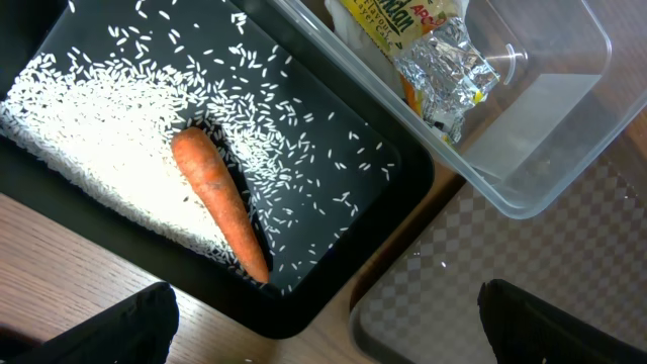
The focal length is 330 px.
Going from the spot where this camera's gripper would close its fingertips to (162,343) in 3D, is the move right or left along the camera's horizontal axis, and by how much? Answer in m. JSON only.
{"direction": "left", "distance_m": 0.045}

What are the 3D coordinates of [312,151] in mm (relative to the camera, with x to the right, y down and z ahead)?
(-10, -25, 257)

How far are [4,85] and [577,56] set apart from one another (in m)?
0.379

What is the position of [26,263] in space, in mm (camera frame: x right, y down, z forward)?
(-233, 63, 254)

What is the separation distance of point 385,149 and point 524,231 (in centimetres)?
16.5

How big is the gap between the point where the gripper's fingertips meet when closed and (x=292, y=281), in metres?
0.203

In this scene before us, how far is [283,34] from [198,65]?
2.45 inches

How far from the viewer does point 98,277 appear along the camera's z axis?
0.266 m

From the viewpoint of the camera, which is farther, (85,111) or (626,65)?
(85,111)

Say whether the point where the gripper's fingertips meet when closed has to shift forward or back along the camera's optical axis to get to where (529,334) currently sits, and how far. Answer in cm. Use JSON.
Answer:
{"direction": "back", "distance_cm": 2.5}

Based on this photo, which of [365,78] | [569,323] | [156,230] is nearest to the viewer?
[569,323]

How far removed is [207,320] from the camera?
0.291 m

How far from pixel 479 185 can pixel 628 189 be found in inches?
9.70

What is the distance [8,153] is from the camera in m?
0.221

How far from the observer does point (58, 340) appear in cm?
6.4

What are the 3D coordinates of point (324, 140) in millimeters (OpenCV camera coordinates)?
(-1, -33, 256)

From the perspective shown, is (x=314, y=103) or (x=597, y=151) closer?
(x=597, y=151)

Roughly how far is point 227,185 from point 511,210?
0.595 ft

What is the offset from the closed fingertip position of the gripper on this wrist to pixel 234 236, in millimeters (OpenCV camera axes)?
(-68, 6, 151)

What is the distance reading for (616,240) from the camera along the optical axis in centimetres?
33.2

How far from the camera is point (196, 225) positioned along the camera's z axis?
0.848ft

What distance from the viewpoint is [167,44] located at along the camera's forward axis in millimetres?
220

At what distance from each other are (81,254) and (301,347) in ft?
0.679

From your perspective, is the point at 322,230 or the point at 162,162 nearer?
the point at 162,162

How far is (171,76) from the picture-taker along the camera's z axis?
22.5 cm

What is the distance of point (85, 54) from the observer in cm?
21.4

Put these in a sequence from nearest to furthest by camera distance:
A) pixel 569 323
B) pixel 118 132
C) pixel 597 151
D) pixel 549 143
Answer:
pixel 569 323
pixel 597 151
pixel 549 143
pixel 118 132
